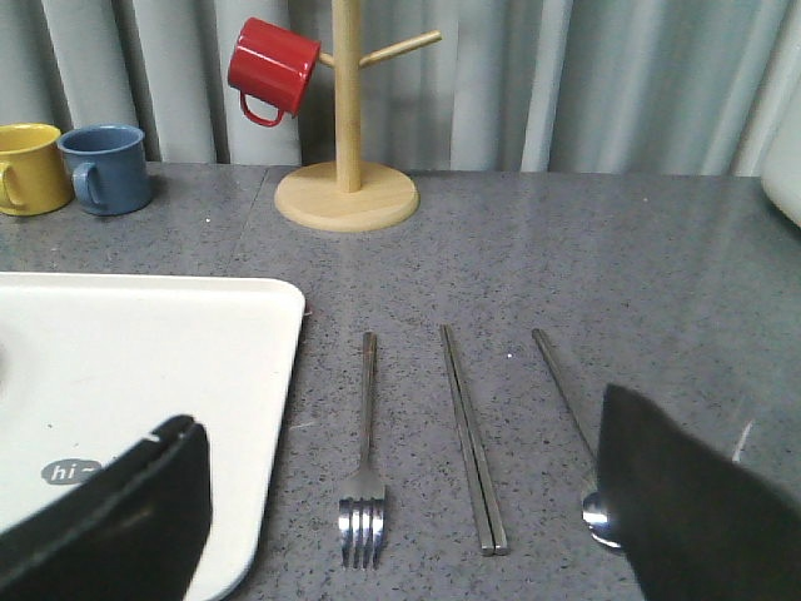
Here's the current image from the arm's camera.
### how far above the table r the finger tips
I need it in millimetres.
196

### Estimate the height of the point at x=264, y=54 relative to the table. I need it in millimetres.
144

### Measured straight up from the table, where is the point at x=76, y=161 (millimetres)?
57

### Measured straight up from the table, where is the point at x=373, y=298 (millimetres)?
0

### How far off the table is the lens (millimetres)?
288

